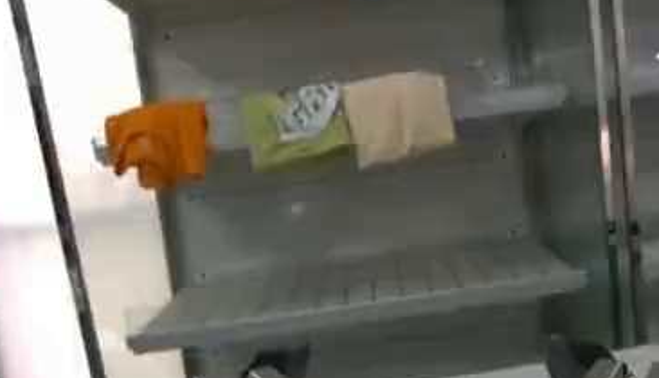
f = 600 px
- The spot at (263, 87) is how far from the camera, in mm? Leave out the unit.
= 1548
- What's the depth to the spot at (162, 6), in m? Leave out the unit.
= 1.483
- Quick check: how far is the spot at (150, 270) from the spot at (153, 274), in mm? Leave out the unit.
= 14
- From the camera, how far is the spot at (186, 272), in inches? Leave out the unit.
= 61.5
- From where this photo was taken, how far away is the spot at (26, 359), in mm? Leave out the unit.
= 1889
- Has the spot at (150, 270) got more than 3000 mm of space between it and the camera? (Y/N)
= N
